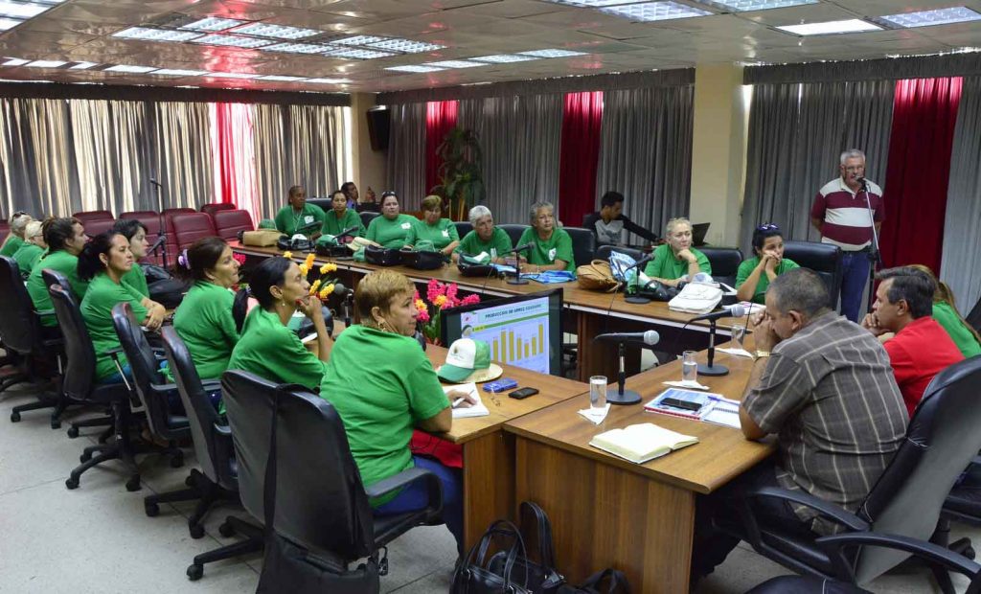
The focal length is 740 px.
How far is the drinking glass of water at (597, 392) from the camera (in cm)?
244.3
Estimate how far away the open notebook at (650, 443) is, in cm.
215.6
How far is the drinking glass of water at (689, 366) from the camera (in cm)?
275.6
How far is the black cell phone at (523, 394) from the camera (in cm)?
264.2
